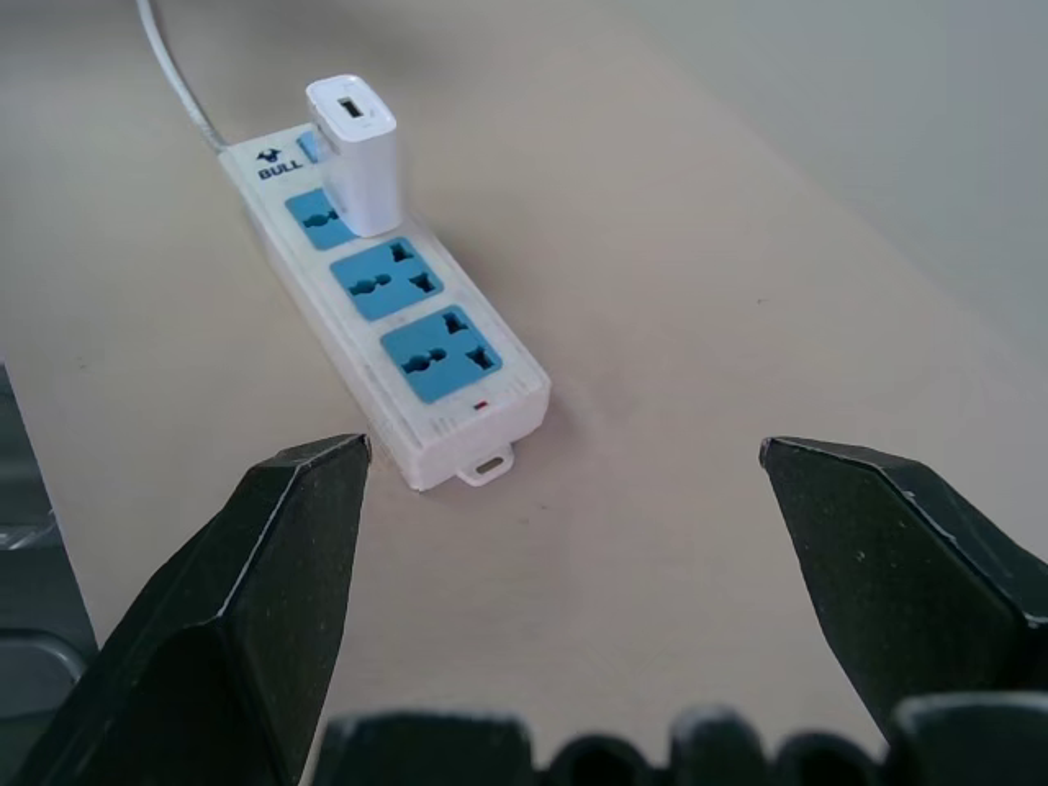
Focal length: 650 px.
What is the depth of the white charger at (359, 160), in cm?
23.7
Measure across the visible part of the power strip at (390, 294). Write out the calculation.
Physical span ≈ 6.0 cm
Edge pixels: (322, 338), (450, 256)
Apparent span = √((450 − 322)² + (338 − 256)²) = 152 px
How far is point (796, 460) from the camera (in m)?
0.09
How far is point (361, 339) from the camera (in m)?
0.23
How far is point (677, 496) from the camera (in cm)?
25.3
